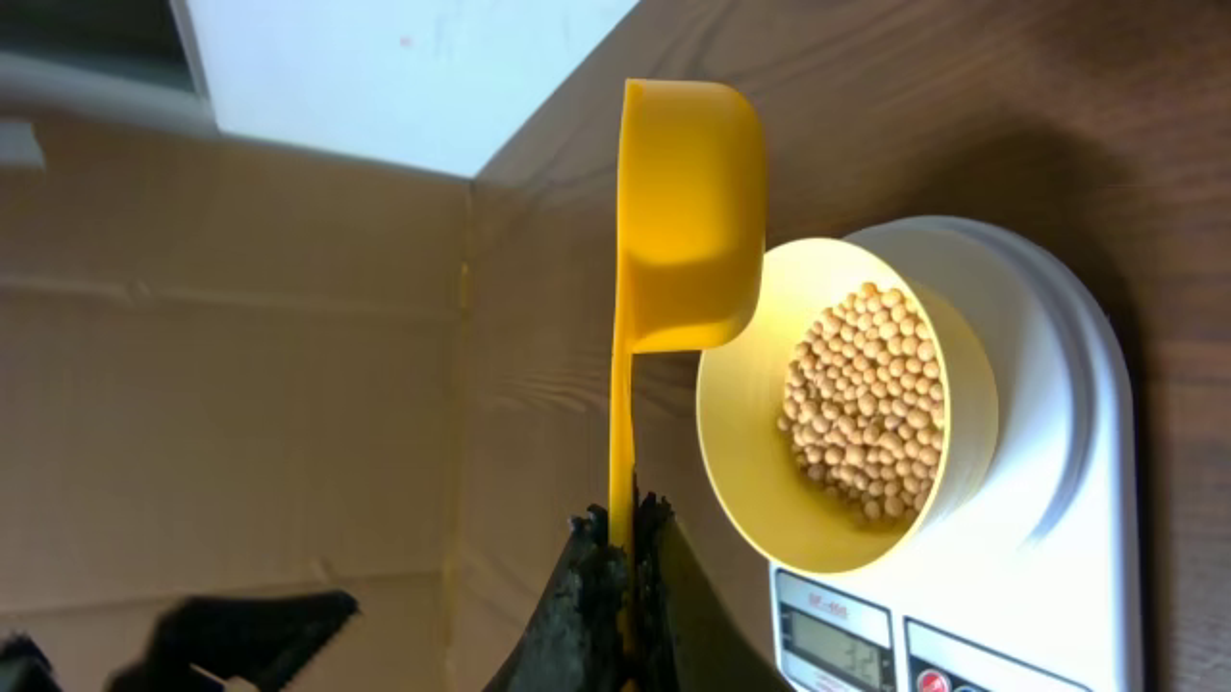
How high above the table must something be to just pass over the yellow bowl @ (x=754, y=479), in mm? approximately 81 millimetres
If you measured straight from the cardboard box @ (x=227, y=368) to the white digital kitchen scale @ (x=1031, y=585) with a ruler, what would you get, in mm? approximately 883 millimetres
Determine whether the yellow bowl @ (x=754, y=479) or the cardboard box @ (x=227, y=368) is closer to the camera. the yellow bowl
